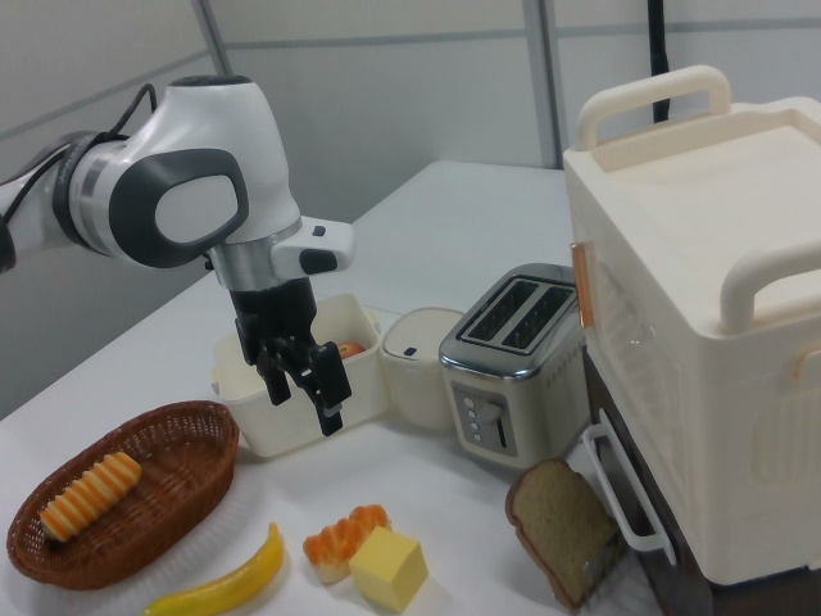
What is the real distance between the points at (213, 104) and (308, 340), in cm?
23.5
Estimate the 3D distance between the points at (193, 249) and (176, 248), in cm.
1.6
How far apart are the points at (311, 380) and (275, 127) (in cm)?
23.8
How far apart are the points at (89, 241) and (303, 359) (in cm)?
21.6
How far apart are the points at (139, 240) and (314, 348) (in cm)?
20.0
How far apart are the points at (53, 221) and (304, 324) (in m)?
0.230
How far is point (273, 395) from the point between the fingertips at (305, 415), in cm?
4.6
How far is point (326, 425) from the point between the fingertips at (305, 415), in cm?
5.2
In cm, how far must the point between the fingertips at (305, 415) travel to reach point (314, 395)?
7.3
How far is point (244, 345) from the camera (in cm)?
81.3
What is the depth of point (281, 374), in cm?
82.5
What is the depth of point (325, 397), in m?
0.723
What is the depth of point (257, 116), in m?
0.634
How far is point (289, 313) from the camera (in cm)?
71.1
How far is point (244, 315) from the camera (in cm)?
71.5
